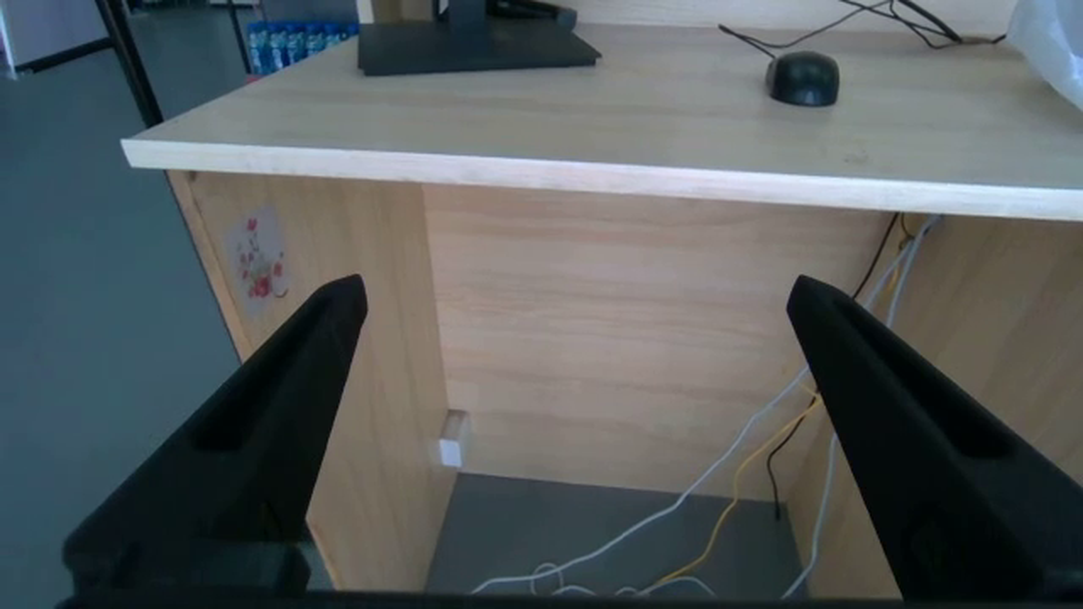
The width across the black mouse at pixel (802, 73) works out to 51 millimetres.
